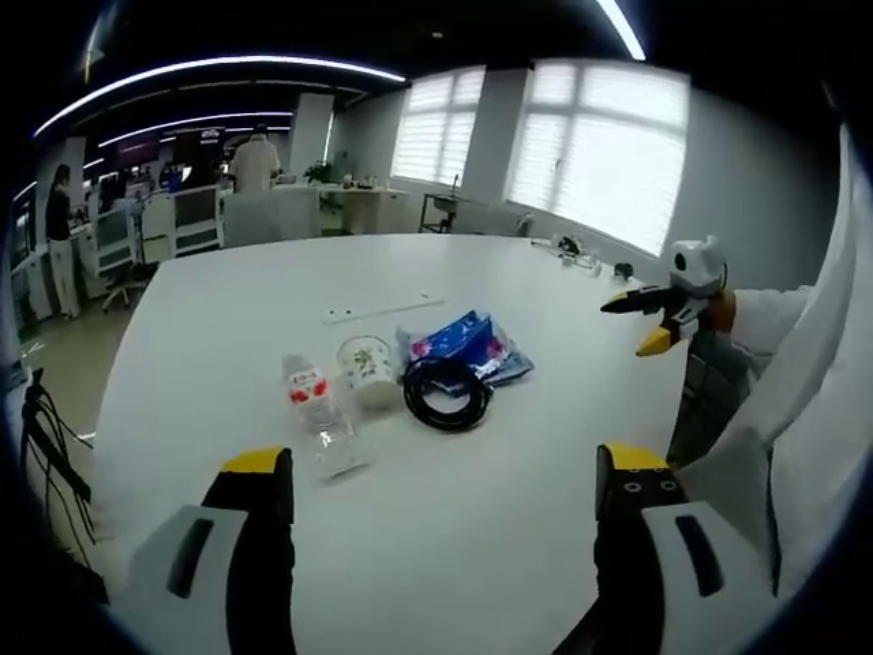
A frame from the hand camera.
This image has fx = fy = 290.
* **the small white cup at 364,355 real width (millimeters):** 60
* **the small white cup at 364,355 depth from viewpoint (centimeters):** 35.1
